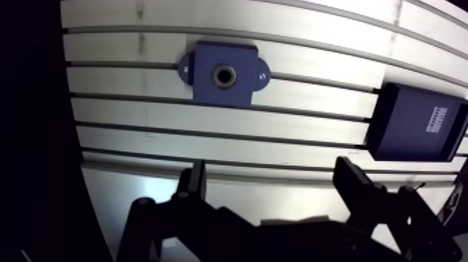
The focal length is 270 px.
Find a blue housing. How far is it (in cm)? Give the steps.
Position in the image: (205, 84)
Edges: (177, 69), (270, 78)
Size in pixels = √((270 − 177)² + (78 − 69)²) = 93 px
True size ≈ 12.0 cm
Distance from the camera = focal length × true size / size in pixels = 270 × 12.0 / 93 = 34.8 cm
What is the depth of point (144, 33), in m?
0.315
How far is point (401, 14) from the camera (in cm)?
28.6
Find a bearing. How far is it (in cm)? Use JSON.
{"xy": [216, 75], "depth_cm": 32.0}
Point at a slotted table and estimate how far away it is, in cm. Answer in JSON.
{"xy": [139, 118], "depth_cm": 38.1}
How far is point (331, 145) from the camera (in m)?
0.405
